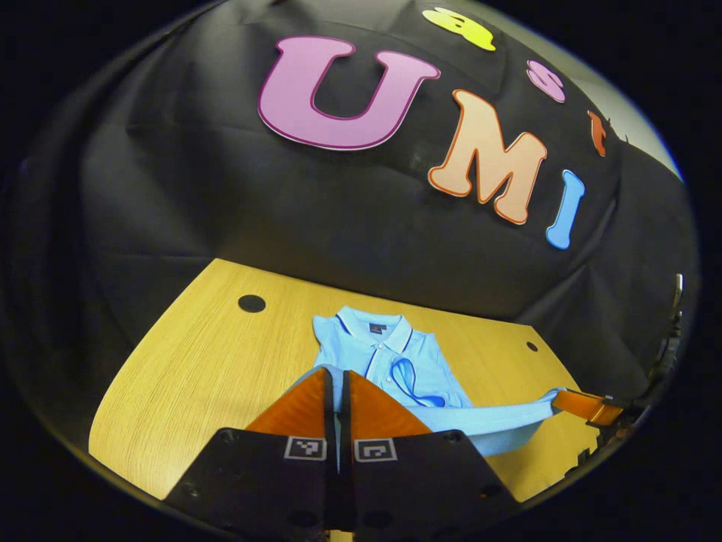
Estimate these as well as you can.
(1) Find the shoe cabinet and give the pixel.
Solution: I'd need a view that shows the shoe cabinet, and this one doesn't.
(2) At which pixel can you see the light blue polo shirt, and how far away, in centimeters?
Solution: [386, 354], 41.1 centimetres
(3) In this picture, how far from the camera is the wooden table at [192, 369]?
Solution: About 26.0 centimetres
